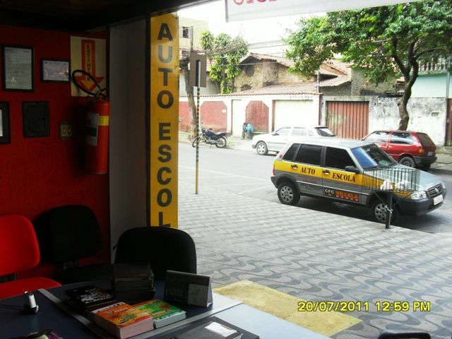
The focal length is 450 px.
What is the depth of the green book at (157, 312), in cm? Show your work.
Endpoints: (134, 305), (185, 317)
Physical size ≈ 23.6 cm
Size in pixels = sqrt((185 - 134)^2 + (317 - 305)^2) = 52 px
Distance from the camera = focal length * physical size / size in pixels = 450 * 23.6 / 52 = 204.2 cm
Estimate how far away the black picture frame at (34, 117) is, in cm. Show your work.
Endpoints: (35, 101), (35, 137)
Physical size ≈ 28.4 cm
Size in pixels = 137 - 101 = 36 px
Distance from the camera = focal length * physical size / size in pixels = 450 * 28.4 / 36 = 355.0 cm
